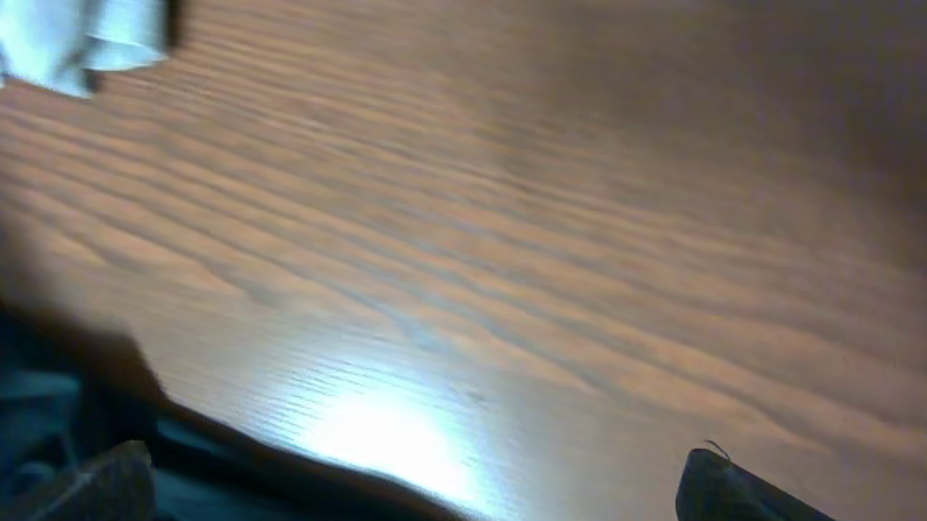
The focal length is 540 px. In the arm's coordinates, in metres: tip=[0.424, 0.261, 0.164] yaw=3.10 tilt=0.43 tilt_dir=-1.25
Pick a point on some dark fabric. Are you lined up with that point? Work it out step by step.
Dark fabric: at (5, 416)
Going straight down, the gripper lands at: (472, 355)
Error right in the picture ≈ -0.249 m
Error up in the picture ≈ -0.038 m
Picture right, in the arm's axes = (cos(yaw), sin(yaw)) = (cos(3.10), sin(3.10)) = (-0.999, 0.042)
Picture up, in the arm's axes = (-sin(yaw), cos(yaw)) = (-0.042, -0.999)
Move = error right × picture right + error up × picture up = -0.249 × (-0.999, 0.042) + (-0.038) × (-0.042, -0.999) = (0.250, 0.028) m
Target = tip + move = (0.424, 0.261) + (0.250, 0.028) = (0.674, 0.289) m
Distance to move = √(0.250² + 0.028²) = 0.252 m
Lined up (within 0.02 m)? 0.252 ≥ 0.02, so no
